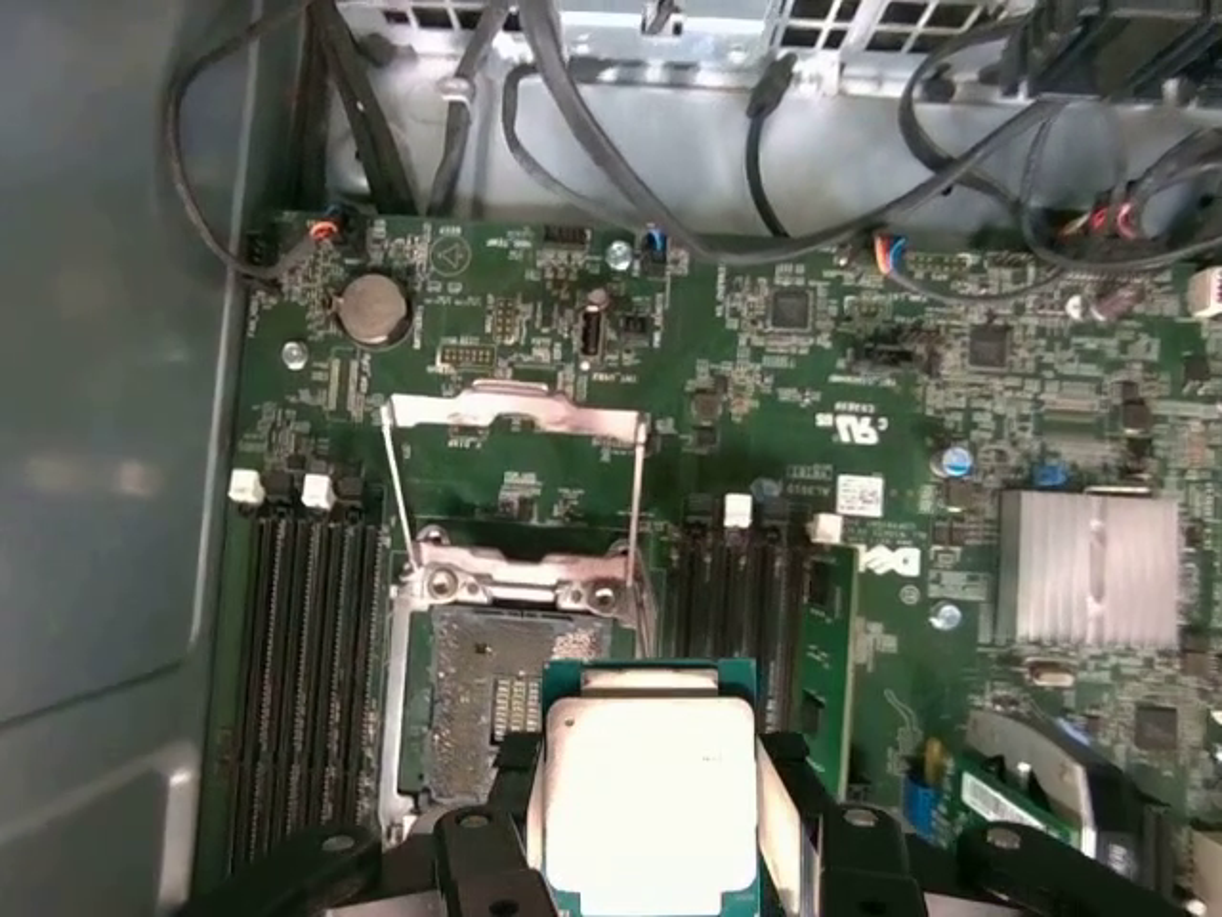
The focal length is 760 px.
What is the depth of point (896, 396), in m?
0.221
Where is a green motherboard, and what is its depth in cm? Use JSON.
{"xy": [875, 415], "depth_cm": 22.1}
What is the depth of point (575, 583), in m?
0.212
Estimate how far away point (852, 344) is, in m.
0.222
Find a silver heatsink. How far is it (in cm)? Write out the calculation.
Pixel: (1089, 558)
Opposite edges: (1000, 566), (1176, 574)
Size in pixels = √((1176 - 1000)² + (574 - 566)²) = 176 px
Real size ≈ 4.6 cm
Depth = focal length · real size / size in pixels = 760 · 4.6 / 176 = 19.9 cm
